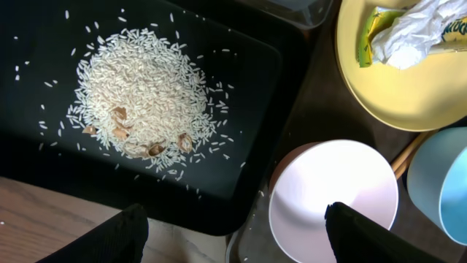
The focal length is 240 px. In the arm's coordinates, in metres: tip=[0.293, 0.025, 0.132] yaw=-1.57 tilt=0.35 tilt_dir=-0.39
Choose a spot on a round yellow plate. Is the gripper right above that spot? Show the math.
Round yellow plate: at (414, 98)
Going straight down, the gripper lands at: (214, 148)
Gap right in the picture ≈ 0.208 m
Gap up in the picture ≈ 0.051 m
Picture right, in the arm's axes = (cos(yaw), sin(yaw)) = (cos(-1.57), sin(-1.57)) = (0.001, -1.000)
Picture up, in the arm's axes = (-sin(yaw), cos(yaw)) = (1.000, 0.001)
Move = gap right * picture right + gap up * picture up = 0.208 * (0.001, -1.000) + 0.051 * (1.000, 0.001) = (0.051, -0.208) m
New position = tip + move = (0.293, 0.025) + (0.051, -0.208) = (0.344, -0.183) m
Distance to move = sqrt(0.051^2 + (-0.208)^2) = 0.214 m
Lined up (within 0.02 m)? 0.214 >= 0.02, so no
